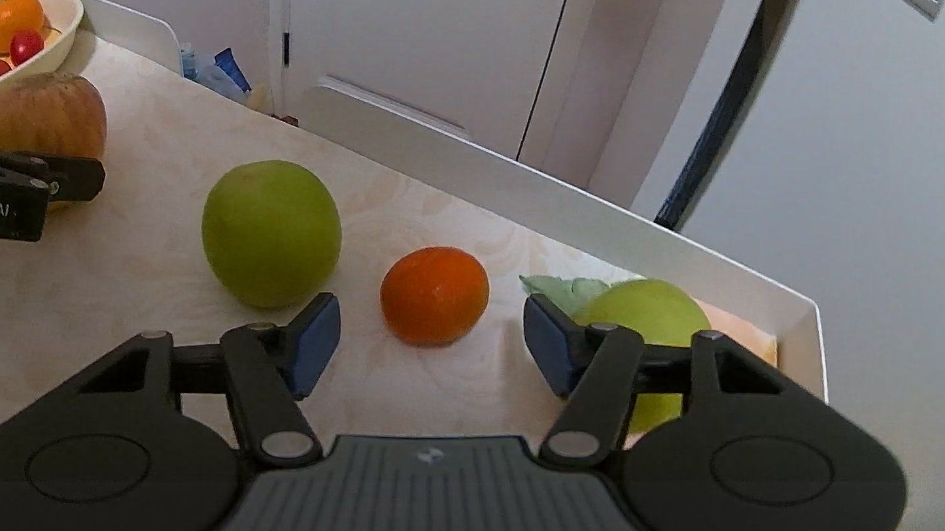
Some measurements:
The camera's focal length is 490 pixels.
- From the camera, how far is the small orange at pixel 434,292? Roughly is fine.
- 16 centimeters
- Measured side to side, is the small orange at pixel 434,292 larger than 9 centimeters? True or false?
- False
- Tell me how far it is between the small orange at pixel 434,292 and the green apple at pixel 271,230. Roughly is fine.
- 6 centimeters
